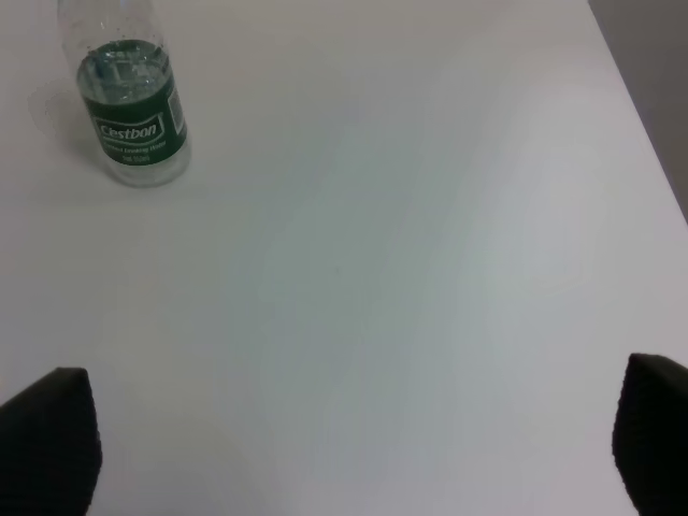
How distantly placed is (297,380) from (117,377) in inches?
3.78

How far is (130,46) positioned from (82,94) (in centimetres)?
4.4

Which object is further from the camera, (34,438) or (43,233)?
(43,233)

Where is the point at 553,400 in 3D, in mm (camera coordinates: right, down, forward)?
(118, 81, 376)

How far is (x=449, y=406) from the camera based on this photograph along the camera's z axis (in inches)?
14.41

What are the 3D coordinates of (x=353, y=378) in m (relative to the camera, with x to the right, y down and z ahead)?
(0.004, 0.068, 0.370)

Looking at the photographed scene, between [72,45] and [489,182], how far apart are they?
286 mm

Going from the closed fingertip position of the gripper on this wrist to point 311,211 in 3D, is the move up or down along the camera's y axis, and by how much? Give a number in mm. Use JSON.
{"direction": "up", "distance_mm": 62}

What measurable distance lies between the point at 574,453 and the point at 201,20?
436 mm

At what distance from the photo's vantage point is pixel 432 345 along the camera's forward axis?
0.389 metres

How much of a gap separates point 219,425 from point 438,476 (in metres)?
0.117

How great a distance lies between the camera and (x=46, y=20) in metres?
0.528

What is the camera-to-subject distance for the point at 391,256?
426mm

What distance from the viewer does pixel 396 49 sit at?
55.9 cm

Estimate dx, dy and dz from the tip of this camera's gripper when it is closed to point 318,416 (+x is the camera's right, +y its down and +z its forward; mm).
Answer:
(-17, 55, 233)

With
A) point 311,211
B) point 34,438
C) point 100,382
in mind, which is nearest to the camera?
point 34,438

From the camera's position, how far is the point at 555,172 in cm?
49.0

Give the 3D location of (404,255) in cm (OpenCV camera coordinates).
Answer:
(3.8, -0.2, 42.8)

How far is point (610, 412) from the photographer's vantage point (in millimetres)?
376

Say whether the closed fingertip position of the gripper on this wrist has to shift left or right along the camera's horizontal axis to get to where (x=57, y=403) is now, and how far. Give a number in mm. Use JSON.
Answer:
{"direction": "left", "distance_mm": 48}

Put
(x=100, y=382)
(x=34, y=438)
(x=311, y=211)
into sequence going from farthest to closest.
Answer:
(x=311, y=211) > (x=100, y=382) > (x=34, y=438)

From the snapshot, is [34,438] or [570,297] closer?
[34,438]

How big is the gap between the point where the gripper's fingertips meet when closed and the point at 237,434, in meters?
0.238

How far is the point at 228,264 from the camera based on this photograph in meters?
0.407

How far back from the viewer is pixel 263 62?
0.530m

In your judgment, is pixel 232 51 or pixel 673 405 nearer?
pixel 673 405

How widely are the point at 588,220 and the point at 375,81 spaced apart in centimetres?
20.0
